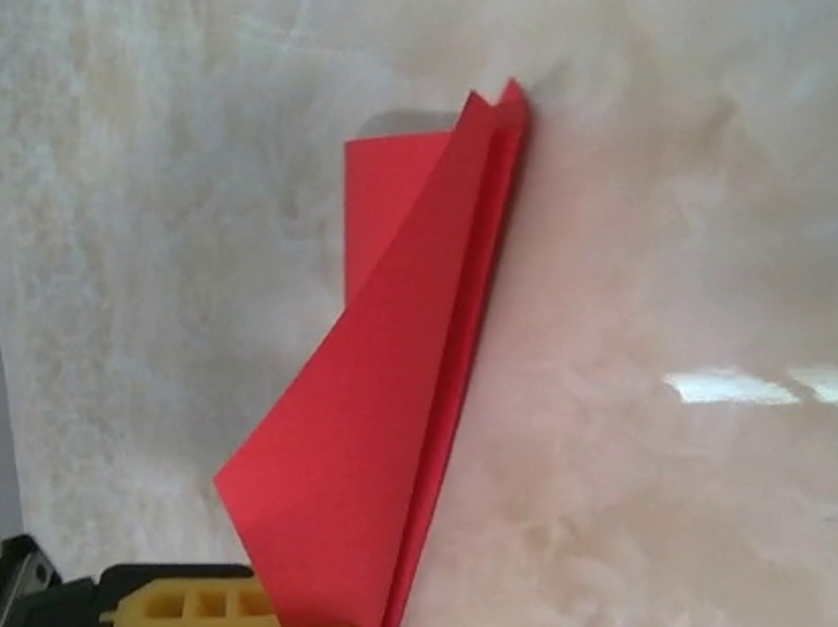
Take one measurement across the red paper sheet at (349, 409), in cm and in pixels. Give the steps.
Real size ≈ 12.2 cm
Endpoints: (287, 623), (431, 134)
Size in pixels = √((431 - 287)² + (623 - 134)²) = 510 px
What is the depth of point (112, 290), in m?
0.396
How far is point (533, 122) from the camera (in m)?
0.163
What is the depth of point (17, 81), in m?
0.501
